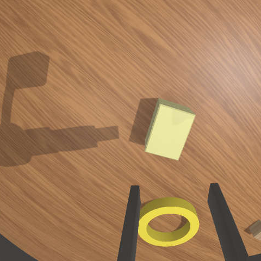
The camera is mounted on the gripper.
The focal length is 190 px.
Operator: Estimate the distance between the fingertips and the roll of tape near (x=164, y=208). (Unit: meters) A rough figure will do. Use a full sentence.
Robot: Right now, the roll of tape near (x=164, y=208) is 0.18m from the gripper tips.
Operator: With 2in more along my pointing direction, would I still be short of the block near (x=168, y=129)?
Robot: yes
